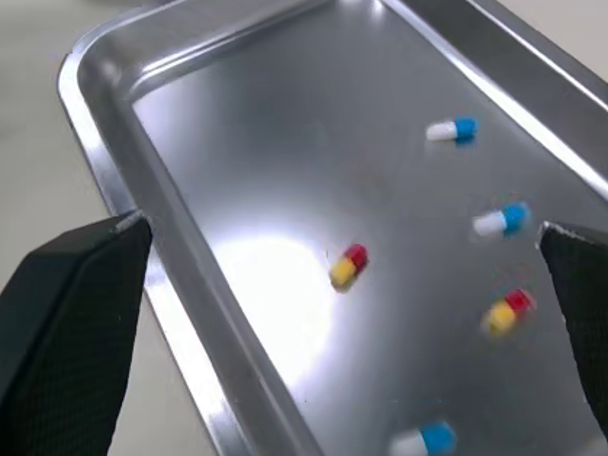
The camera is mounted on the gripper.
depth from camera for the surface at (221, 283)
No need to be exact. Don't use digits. Nine inches.
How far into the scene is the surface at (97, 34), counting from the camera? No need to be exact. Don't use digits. Eleven inches.
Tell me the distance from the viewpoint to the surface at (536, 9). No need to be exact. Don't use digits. Twelve inches.
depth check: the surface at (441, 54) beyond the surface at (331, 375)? Yep.
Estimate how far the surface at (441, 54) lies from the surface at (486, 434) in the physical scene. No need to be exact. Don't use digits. Eight inches.
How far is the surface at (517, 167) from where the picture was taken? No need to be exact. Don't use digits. Ten inches.
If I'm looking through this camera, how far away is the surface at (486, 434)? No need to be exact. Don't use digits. Eight inches.
